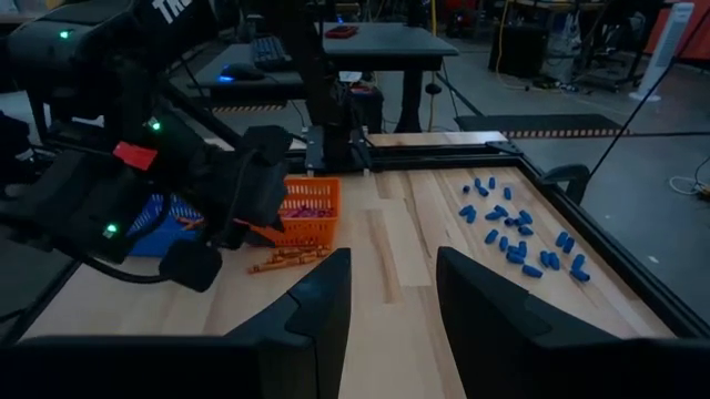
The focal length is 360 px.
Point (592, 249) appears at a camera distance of 20.3 in.
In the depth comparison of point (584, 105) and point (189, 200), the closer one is point (189, 200).
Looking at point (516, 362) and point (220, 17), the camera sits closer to point (516, 362).
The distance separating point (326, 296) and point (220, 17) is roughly 13.9 in.
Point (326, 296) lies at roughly 2.9 in from the camera.
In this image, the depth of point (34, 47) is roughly 8.7 in.
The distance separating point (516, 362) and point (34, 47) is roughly 11.9 in.
